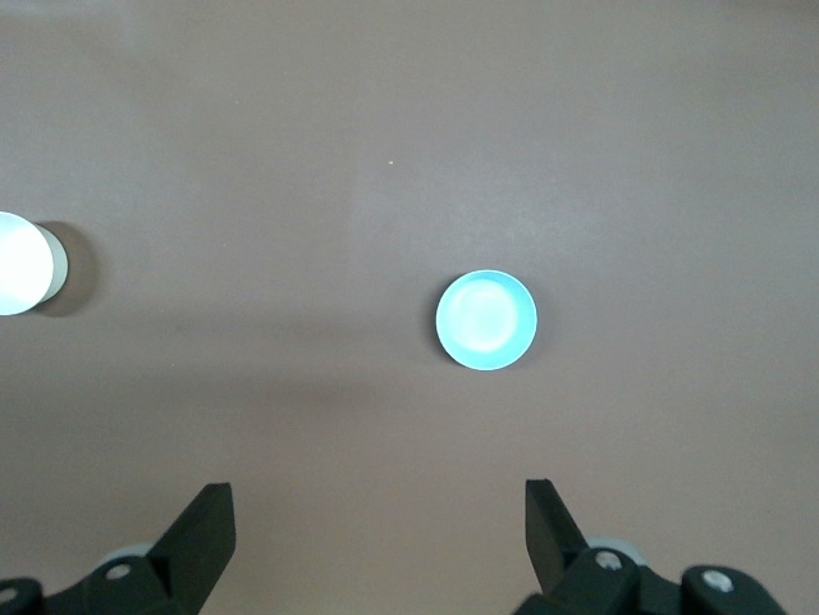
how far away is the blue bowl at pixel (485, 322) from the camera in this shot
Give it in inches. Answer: Depth: 24 in.
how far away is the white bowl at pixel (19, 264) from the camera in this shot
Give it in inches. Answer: Depth: 23 in.
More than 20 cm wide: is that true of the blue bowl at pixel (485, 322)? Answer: nope
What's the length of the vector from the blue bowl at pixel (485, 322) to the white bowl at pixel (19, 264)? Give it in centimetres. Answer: 56 cm
